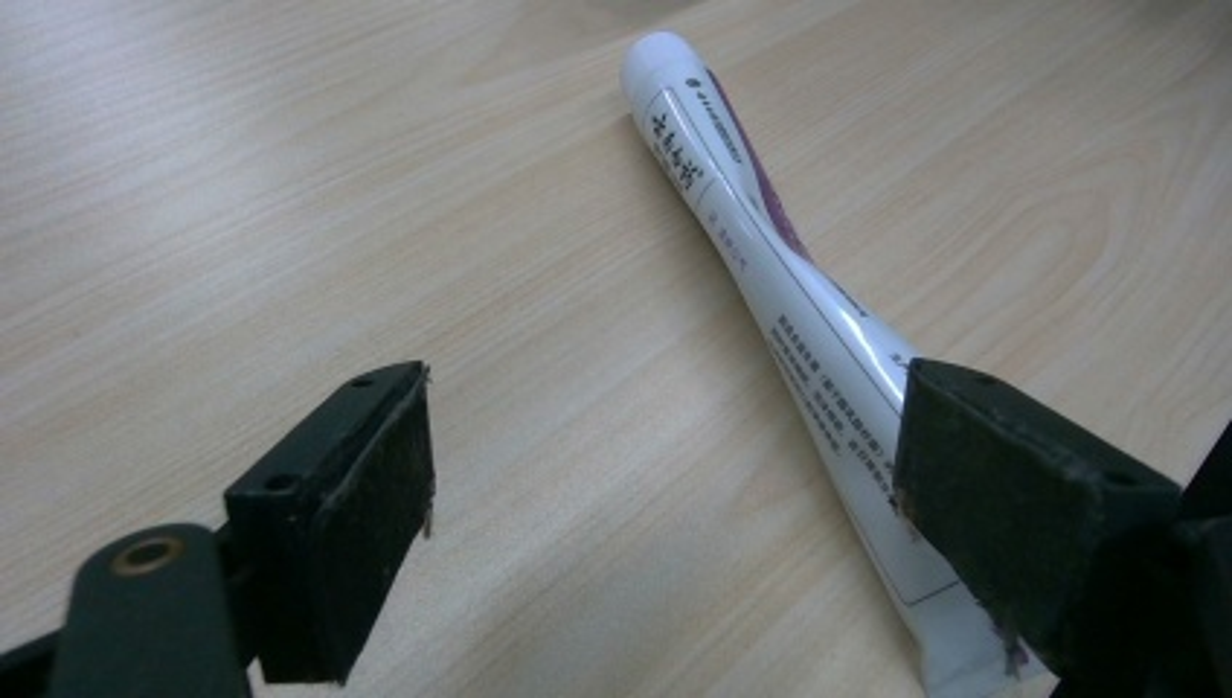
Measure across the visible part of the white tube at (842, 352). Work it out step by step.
Real size ≈ 2.4 cm
Opposite edges: (787, 381), (888, 329)
Size in pixels = √((888 − 787)² + (381 − 329)²) = 114 px
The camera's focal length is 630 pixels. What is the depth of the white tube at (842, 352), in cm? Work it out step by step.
Distance from the camera = focal length × real size / size in pixels = 630 × 2.4 / 114 = 13.3 cm
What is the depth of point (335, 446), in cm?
7.3
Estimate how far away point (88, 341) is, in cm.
16.0
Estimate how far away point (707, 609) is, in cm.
13.1
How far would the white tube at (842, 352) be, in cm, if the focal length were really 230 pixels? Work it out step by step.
Distance from the camera = focal length × real size / size in pixels = 230 × 2.4 / 114 = 4.8 cm
